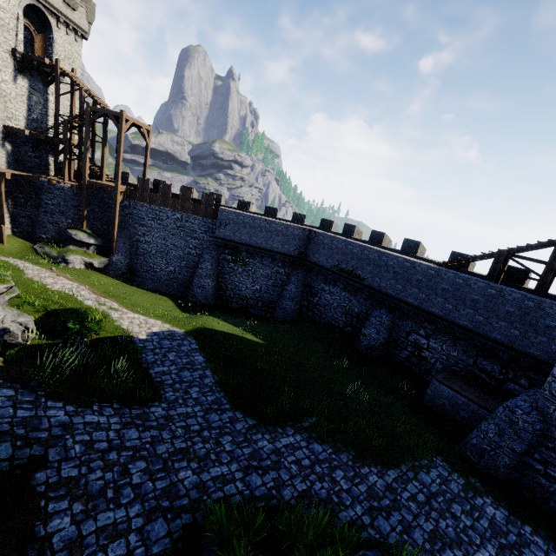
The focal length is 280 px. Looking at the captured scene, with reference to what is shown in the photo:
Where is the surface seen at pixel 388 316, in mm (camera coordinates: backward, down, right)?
(-18312, 2547, 7296)

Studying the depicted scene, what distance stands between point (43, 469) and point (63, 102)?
34.7 meters

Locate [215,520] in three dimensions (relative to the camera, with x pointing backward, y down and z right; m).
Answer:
(-6.16, 5.38, -1.38)

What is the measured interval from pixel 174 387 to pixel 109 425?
3.12 metres

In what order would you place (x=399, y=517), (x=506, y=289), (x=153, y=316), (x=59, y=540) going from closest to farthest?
(x=59, y=540)
(x=399, y=517)
(x=506, y=289)
(x=153, y=316)

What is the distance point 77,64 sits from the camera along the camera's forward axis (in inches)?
1118

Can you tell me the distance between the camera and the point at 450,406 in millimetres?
13727

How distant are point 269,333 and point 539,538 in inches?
563

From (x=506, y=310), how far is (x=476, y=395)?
4.42 metres

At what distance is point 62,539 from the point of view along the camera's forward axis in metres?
5.77

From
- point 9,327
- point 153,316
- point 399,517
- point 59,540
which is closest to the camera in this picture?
point 59,540

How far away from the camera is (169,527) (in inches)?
255

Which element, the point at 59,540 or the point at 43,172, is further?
the point at 43,172

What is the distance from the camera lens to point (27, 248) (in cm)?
2414

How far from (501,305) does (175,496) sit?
620 inches

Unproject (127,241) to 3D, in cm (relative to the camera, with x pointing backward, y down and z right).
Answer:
(-2584, -335, -1401)

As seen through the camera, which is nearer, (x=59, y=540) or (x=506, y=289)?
(x=59, y=540)

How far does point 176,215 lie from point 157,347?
49.1 feet

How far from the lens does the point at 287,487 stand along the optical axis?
834 centimetres

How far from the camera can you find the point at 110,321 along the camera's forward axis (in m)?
15.0

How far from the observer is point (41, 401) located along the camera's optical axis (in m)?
7.83

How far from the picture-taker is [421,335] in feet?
56.0

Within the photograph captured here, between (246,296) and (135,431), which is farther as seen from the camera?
(246,296)
